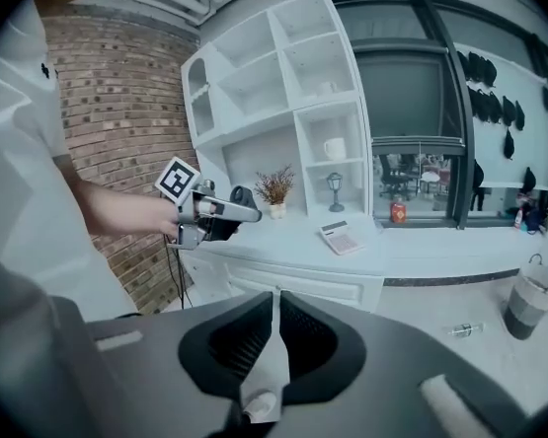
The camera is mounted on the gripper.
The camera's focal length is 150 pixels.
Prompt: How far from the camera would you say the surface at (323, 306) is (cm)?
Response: around 8.0 cm

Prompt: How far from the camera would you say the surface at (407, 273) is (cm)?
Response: around 89.1 cm

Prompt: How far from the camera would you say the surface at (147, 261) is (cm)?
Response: around 73.9 cm

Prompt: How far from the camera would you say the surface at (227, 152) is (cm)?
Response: around 112.9 cm

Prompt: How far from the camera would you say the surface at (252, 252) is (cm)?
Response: around 53.6 cm

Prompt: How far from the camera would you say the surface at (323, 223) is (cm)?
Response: around 62.5 cm

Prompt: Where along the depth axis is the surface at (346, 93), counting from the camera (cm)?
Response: around 45.5 cm

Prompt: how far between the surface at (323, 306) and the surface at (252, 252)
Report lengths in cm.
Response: around 47.4 cm

